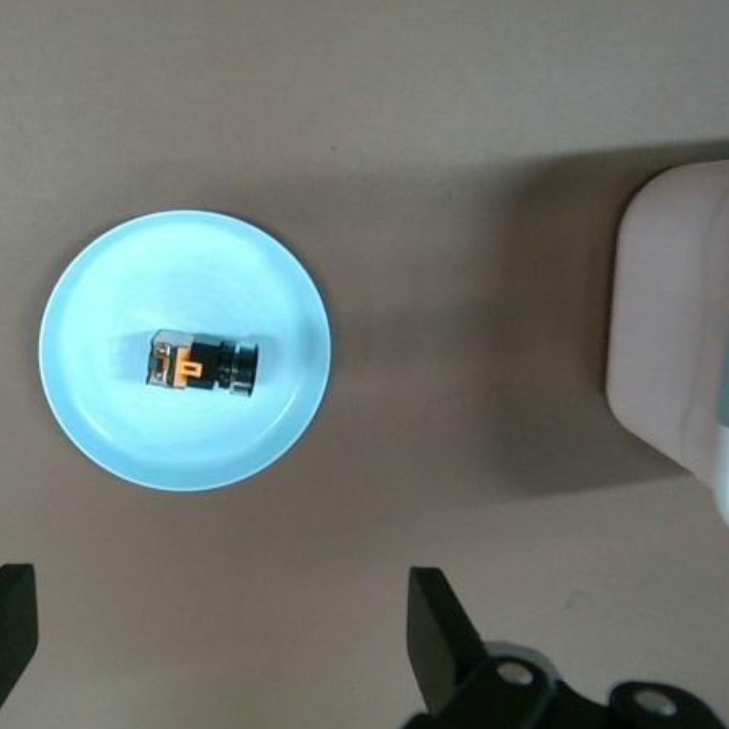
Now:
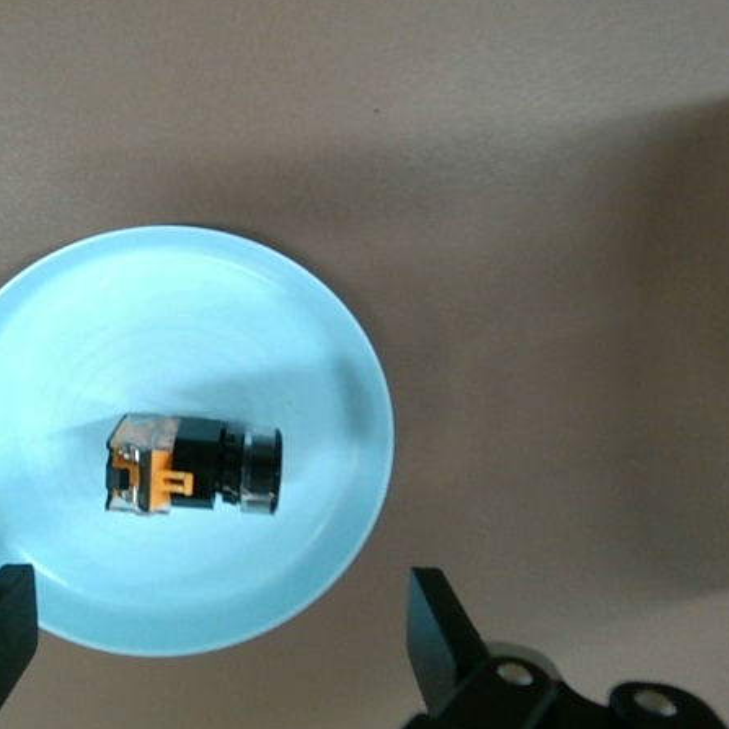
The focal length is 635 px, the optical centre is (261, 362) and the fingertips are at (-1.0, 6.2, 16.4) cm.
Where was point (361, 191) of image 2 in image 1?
[321, 199]
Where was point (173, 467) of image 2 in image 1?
[190, 359]
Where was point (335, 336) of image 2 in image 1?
[298, 291]
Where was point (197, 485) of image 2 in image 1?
[204, 372]
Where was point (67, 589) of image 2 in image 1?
[112, 443]
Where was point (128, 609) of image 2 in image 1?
[150, 459]
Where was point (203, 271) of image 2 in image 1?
[217, 242]
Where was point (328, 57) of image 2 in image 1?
[304, 112]
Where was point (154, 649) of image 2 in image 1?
[166, 485]
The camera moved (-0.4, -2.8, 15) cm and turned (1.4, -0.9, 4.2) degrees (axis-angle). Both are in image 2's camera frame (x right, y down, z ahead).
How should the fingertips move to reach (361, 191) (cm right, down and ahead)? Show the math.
Match in image 1: (321, 199)
Lens distortion: small
Without the rotation = (321, 199) rotated by (-1.4, 0.9, -4.2) degrees = (319, 211)
Parallax in x = 319 - 361 = -42 px
Pixels from centre = 319 - 261 = 58 px
Depth = (focal length * move right - pixels from centre * move ahead) / parallax = (635 * (-0.4) - 58 * 15) / (-42) = (-254 - 870) / (-42) = -1124 / (-42) = 26.8 cm
Right of the camera = (x - centre x) * depth / focal length = (361 - 261) * 26.8 / 635 = 4.2 cm
Down from the camera = (y - centre y) * depth / focal length = (191 - 362) * 26.8 / 635 = -7.2 cm
From the fingertips = (right, down, depth) - fingertips = (4.2, -7.2, 26.8) - (-1.0, 6.2, 16.4) = (5.2, -13.4, 10.4) cm
Between the fingers? no
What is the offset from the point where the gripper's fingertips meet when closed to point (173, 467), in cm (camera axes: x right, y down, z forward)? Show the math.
Match in image 1: (190, 359)
Lens distortion: small
Without the rotation = (190, 359) rotated by (-1.4, 0.9, -4.2) degrees = (201, 379)
Parallax in y = 379 - 467 = -88 px
Pixels from centre = 379 - 362 = 17 px
Depth = (focal length * move down - pixels from centre * move ahead) / parallax = (635 * (-2.8) - 17 * 15) / (-88) = (-1778 - 255) / (-88) = -2033 / (-88) = 23.1 cm
Right of the camera = (x - centre x) * depth / focal length = (173 - 261) * 23.1 / 635 = -3.2 cm
Down from the camera = (y - centre y) * depth / focal length = (467 - 362) * 23.1 / 635 = 3.8 cm
From the fingertips = (right, down, depth) - fingertips = (-3.2, 3.8, 23.1) - (-1.0, 6.2, 16.4) = (-2.2, -2.4, 6.7) cm
Between the fingers? no
